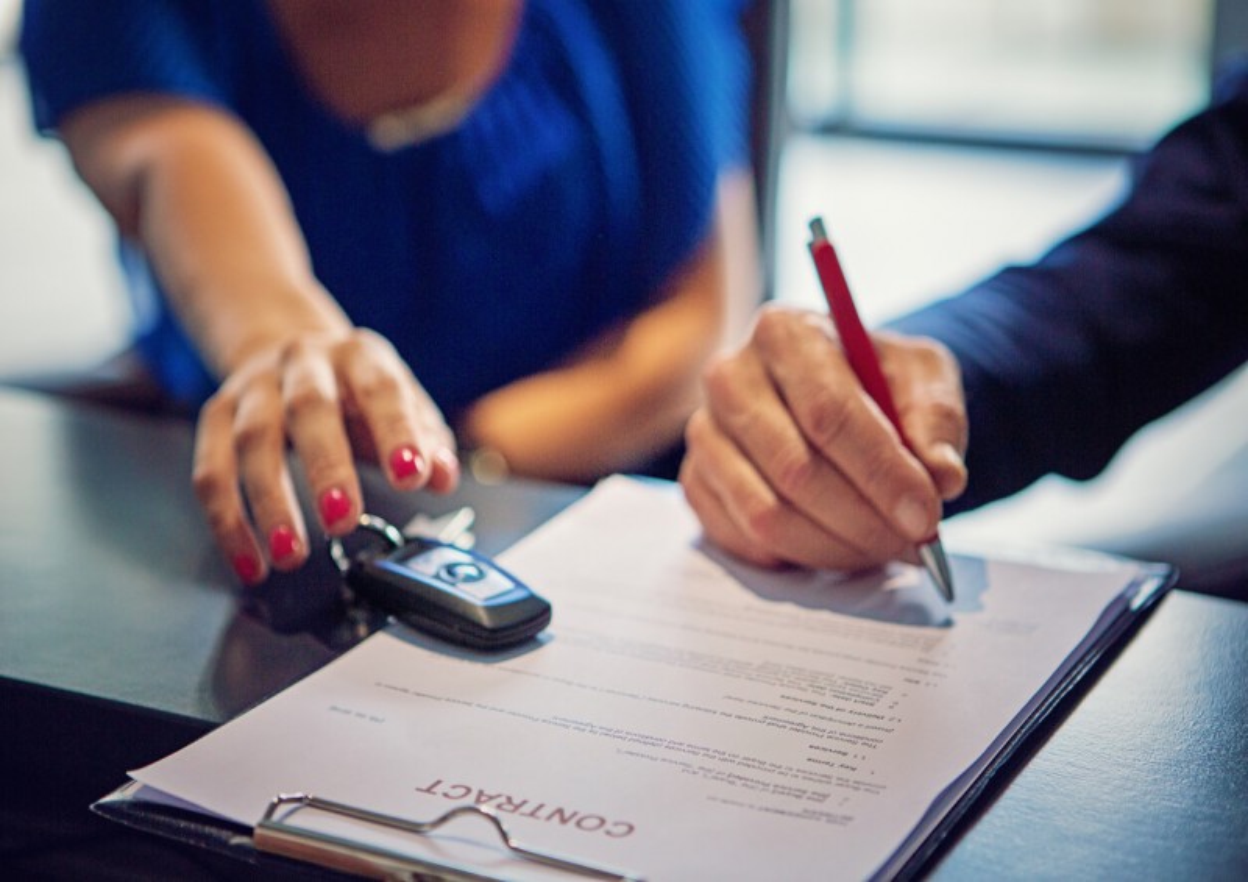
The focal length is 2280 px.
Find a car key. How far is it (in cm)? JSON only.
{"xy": [442, 589], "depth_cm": 69.4}
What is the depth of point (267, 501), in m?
0.750
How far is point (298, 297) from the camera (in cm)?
93.0
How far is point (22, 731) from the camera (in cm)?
68.1
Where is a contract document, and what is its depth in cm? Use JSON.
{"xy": [677, 704], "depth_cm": 65.2}
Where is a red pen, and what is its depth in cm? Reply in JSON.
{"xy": [869, 373], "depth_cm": 74.0}
